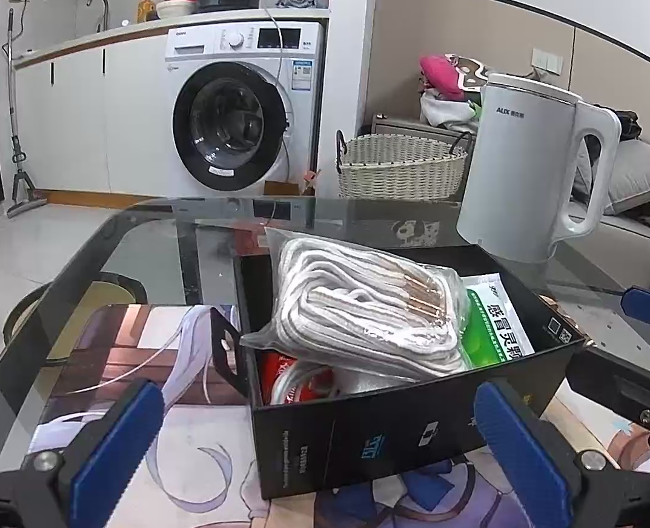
- Which is at a greater distance from the camera, the black box located at (383, 435) or pixel (223, 398)?
- Pixel (223, 398).
- Which is at a greater distance from the camera, pixel (245, 132) or the printed desk mat located at (177, 506)?
- Pixel (245, 132).
- Which is at a greater distance from the camera, pixel (563, 335) or pixel (336, 190)?
- Pixel (336, 190).
